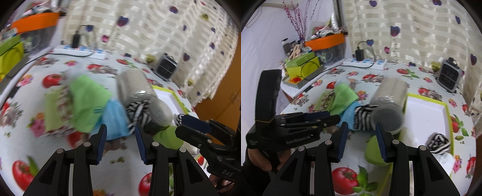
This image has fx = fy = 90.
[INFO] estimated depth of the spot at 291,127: 101 millimeters.
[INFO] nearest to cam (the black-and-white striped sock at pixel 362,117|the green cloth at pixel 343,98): The black-and-white striped sock.
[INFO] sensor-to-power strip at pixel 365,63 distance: 476 millimeters.
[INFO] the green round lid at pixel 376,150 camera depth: 131 millimeters.
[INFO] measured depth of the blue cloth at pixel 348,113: 241 millimeters.
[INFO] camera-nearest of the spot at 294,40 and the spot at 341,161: The spot at 341,161.
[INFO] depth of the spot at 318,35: 427 millimeters.
